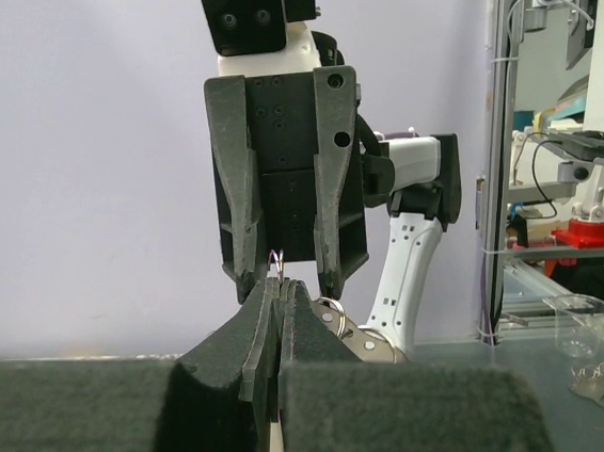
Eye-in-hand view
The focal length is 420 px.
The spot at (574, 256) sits 124.9 cm from the camera.
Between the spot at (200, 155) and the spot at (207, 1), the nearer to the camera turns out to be the spot at (207, 1).
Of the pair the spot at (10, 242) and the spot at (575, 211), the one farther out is the spot at (575, 211).
